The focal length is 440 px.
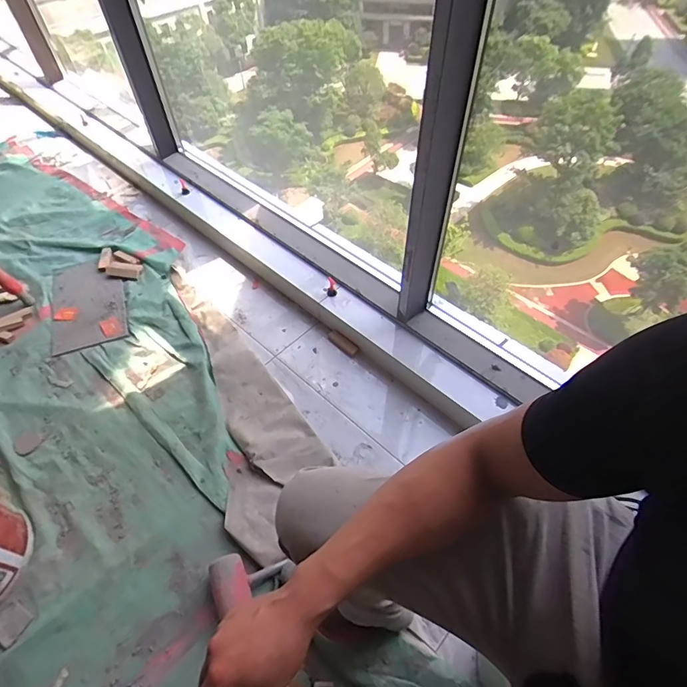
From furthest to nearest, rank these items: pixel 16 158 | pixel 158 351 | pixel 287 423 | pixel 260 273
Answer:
1. pixel 16 158
2. pixel 260 273
3. pixel 158 351
4. pixel 287 423

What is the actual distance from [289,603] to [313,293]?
1035mm

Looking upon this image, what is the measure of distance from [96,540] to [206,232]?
42.15 inches

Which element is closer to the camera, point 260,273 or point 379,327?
point 379,327

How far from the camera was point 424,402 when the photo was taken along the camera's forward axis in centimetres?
125.3

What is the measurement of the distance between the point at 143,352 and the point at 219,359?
24.5 cm

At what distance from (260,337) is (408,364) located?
0.472 metres

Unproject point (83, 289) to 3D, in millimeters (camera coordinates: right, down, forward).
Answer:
(-896, -185, 1509)

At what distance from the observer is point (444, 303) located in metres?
1.292

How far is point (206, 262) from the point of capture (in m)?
1.579

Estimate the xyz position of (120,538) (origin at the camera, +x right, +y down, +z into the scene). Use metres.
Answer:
(-0.523, 0.456, 1.025)

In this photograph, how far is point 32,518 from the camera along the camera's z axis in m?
1.048

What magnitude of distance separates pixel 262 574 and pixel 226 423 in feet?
1.298

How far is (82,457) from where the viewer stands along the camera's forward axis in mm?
1148

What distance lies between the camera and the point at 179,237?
167.8 centimetres

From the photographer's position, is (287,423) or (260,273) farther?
(260,273)

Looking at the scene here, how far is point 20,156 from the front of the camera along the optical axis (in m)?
2.055

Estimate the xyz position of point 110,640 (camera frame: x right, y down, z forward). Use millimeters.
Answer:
(-486, 619, 912)

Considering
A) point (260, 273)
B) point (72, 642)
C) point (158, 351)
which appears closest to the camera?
point (72, 642)

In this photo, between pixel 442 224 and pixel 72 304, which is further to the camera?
pixel 72 304

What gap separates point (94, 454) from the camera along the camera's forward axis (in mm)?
1152

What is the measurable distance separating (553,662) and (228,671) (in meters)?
0.342

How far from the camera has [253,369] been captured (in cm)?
130.1
